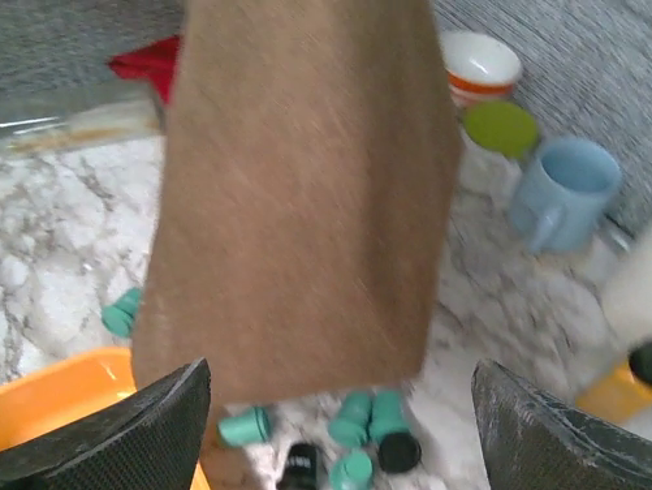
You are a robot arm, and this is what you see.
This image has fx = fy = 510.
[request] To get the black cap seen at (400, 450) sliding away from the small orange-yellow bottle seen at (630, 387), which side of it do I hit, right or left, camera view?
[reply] right
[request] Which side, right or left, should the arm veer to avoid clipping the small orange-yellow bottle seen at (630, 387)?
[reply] left
